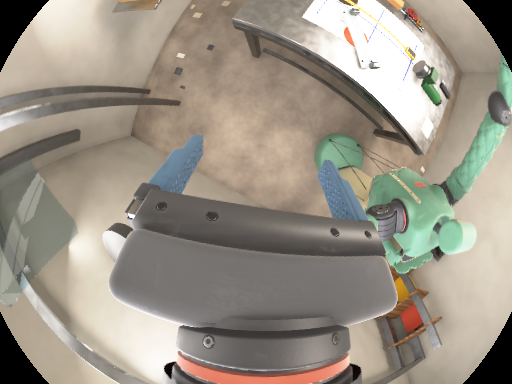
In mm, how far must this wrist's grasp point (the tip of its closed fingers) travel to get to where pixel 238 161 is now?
1740

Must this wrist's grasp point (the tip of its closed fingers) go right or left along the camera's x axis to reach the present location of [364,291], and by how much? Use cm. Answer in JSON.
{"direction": "right", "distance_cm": 3.1}

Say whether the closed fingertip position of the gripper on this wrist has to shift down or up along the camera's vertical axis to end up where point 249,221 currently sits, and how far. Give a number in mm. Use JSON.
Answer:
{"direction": "down", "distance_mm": 44}

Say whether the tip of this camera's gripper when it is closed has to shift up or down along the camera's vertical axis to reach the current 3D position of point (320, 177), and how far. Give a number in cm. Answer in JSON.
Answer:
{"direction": "down", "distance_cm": 1.9}

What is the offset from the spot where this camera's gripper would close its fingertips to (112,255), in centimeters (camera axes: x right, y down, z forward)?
(-50.6, 25.3, 26.5)

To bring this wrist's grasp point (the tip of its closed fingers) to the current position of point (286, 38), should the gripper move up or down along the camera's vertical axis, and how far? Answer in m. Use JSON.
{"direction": "up", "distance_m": 0.872}

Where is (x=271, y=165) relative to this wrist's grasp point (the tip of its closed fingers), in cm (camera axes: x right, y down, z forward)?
(16.2, -25.6, 168.8)

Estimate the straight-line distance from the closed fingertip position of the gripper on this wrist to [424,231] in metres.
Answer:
0.692

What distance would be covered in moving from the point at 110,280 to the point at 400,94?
1.420m

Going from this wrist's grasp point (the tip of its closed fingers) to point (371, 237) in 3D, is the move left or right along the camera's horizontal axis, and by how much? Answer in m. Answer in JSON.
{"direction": "right", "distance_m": 0.048}

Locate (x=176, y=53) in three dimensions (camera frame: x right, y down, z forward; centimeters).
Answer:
(-91.4, -159.2, 134.6)

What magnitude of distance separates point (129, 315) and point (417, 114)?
2123 millimetres

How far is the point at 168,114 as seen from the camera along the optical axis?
167.0cm

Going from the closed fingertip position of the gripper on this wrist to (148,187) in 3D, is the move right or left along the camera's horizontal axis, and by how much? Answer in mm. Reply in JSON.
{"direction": "left", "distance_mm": 63}

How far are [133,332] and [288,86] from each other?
2167 millimetres

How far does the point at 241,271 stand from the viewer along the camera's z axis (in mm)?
46

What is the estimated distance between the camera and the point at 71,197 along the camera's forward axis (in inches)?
27.22

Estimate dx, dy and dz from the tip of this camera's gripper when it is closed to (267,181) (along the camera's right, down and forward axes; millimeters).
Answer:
(122, -86, 1770)

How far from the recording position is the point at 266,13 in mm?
622

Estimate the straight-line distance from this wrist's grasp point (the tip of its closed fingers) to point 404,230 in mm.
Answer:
723
